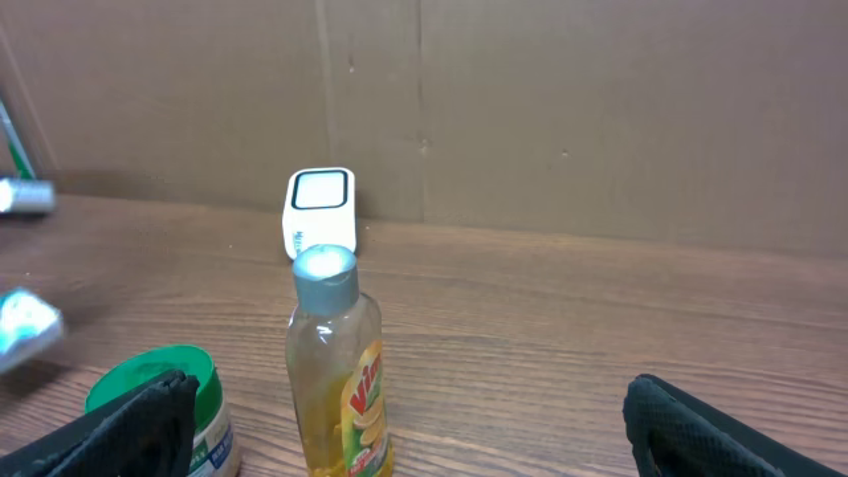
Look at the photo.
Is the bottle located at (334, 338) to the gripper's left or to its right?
Left.
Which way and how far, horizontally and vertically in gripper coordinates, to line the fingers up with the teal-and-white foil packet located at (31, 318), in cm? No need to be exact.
Left 32cm; down 13cm.
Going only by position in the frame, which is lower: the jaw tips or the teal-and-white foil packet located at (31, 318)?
The jaw tips.
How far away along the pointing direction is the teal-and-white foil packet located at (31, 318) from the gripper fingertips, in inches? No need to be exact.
Approx. 8in.
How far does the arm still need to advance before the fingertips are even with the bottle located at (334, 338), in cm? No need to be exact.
Approx. 10cm.
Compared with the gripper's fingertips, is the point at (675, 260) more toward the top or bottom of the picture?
Top.
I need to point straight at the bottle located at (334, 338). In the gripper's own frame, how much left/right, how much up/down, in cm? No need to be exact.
Left 4cm; down 6cm.
